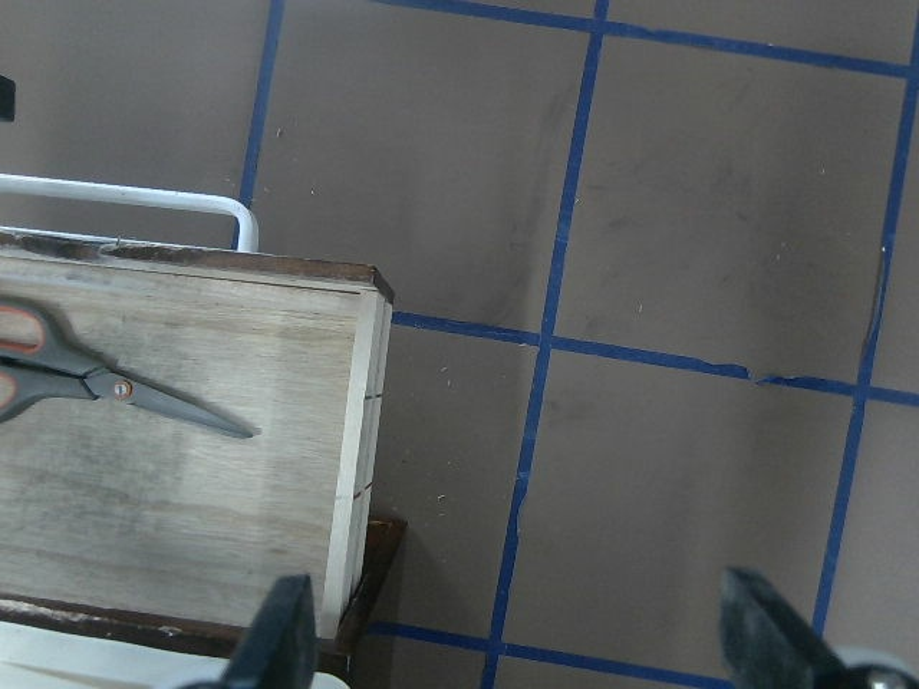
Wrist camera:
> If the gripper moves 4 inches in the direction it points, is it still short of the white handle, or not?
yes
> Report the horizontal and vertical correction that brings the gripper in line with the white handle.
Shift it 7.1 inches to the left and 4.6 inches up.
